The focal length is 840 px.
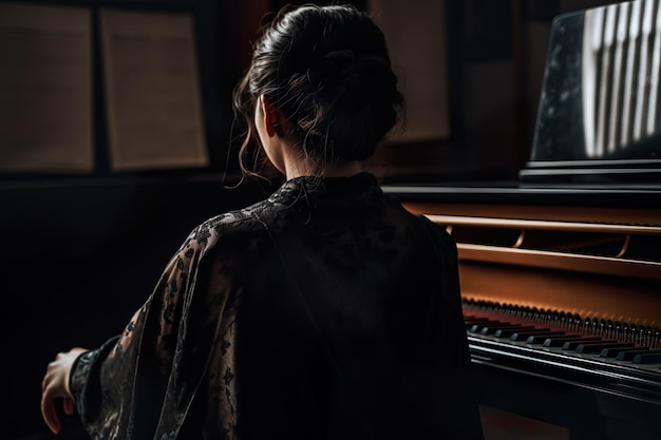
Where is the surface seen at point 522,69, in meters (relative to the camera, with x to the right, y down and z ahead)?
(0.62, -0.49, 2.73)

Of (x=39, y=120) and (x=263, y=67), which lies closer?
(x=263, y=67)

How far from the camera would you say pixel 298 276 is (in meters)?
1.30

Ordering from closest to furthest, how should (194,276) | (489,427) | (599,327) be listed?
(194,276)
(599,327)
(489,427)

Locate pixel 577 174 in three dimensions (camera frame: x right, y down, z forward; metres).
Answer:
(0.55, -0.10, 1.86)

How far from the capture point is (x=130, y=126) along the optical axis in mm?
2766

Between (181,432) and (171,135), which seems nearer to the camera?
(181,432)

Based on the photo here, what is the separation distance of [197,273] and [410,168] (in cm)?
171

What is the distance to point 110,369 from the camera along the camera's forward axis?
58.0 inches

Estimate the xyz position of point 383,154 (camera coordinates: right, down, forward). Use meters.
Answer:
(0.19, -0.23, 2.91)

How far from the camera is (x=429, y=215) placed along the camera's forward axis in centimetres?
204

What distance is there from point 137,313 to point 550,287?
0.89 m

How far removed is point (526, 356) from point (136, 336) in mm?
725

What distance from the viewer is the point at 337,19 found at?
135 cm

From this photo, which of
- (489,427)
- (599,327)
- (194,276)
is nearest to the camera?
(194,276)

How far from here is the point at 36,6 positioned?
2600 mm

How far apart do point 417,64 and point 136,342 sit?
1.81 metres

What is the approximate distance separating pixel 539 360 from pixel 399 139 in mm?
1479

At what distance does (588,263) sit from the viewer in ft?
5.46

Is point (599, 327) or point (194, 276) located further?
point (599, 327)

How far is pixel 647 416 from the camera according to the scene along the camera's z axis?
4.51 feet

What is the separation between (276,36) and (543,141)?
87cm

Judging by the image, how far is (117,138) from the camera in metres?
2.75
